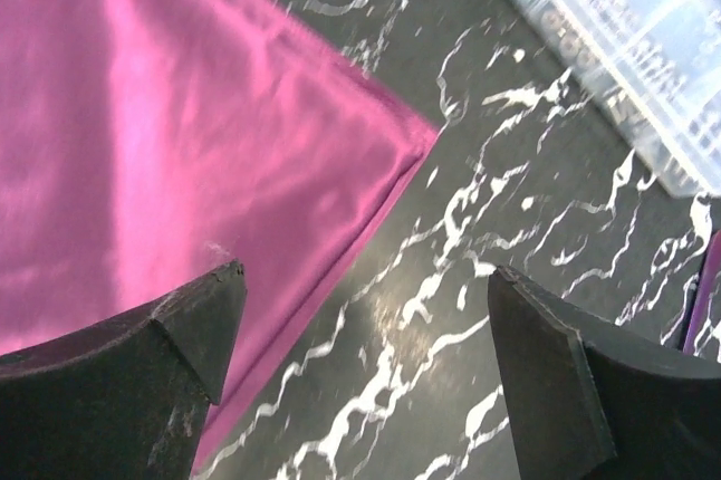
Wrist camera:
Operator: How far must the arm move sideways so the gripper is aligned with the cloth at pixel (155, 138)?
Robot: left by 107 mm
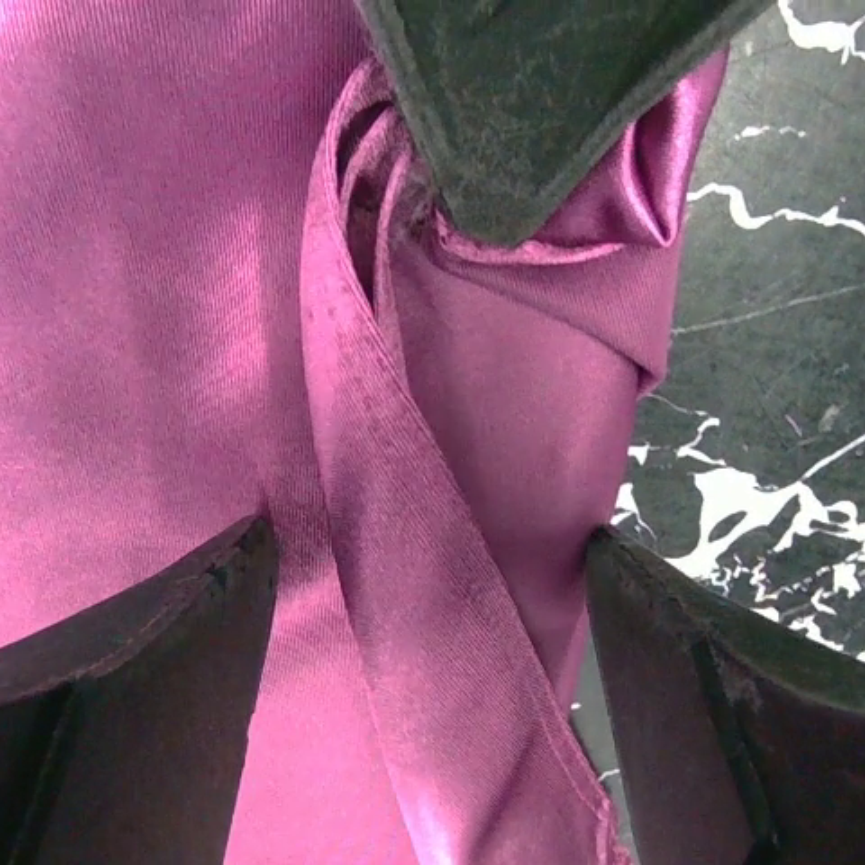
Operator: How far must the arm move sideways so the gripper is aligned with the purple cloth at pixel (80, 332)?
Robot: left by 58 mm
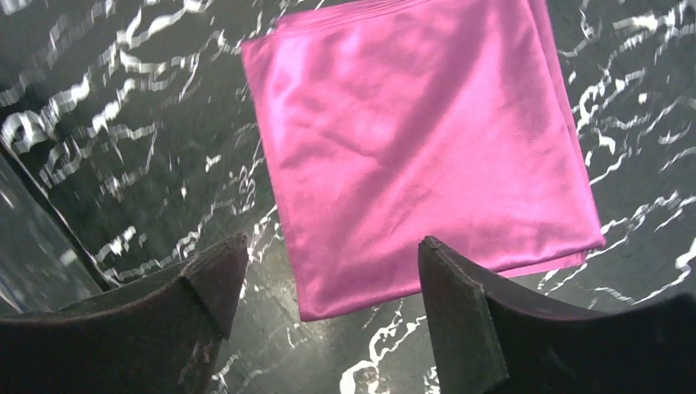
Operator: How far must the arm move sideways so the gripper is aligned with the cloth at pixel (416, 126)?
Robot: right by 66 mm
